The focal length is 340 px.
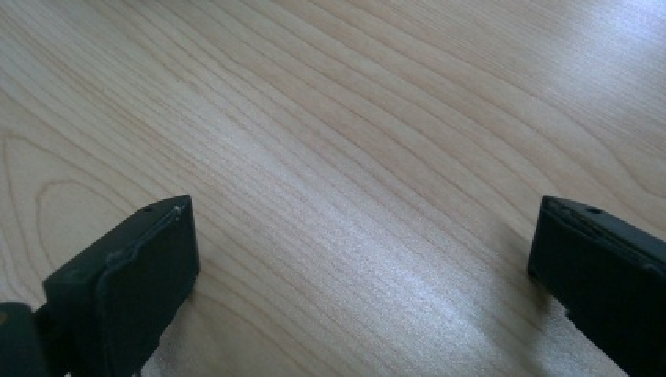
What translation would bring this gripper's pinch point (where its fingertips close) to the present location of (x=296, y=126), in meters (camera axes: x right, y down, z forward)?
(-0.022, -0.028, 0.007)

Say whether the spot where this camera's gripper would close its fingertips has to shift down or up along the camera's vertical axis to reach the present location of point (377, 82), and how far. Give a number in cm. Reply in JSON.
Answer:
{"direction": "up", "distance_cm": 4.6}

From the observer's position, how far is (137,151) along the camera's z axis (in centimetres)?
11.5

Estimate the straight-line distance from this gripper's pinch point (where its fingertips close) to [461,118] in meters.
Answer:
0.049

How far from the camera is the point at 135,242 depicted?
0.062 meters

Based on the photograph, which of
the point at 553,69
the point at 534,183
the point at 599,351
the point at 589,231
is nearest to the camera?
the point at 589,231

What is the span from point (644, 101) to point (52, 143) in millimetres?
211

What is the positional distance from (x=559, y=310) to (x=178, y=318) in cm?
10.3

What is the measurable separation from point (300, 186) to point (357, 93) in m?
0.043

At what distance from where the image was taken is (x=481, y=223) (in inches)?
4.06

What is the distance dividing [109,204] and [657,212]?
170mm

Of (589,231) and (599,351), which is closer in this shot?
(589,231)

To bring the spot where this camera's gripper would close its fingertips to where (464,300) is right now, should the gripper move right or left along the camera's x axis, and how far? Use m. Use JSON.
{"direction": "right", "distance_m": 0.027}

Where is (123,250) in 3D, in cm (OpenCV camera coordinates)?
(-3.7, 1.1, 6.0)

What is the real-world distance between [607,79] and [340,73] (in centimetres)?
10.1

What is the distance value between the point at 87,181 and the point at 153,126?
0.027 meters

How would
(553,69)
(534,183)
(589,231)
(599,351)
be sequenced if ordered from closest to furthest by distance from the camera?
(589,231)
(599,351)
(534,183)
(553,69)

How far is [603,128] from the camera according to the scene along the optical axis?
0.389ft

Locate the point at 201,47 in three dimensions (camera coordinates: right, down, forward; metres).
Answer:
(-0.053, -0.056, 0.137)

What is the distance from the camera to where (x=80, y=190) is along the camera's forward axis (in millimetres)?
109

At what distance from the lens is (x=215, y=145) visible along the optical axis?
0.381ft

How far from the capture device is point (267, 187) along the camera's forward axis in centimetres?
10.9

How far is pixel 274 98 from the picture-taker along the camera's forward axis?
12.5 centimetres

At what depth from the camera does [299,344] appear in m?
0.089

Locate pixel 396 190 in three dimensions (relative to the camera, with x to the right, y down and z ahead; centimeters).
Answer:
(2.0, 0.1, 10.8)

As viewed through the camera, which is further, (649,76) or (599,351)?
(649,76)

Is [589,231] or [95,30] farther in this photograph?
[95,30]
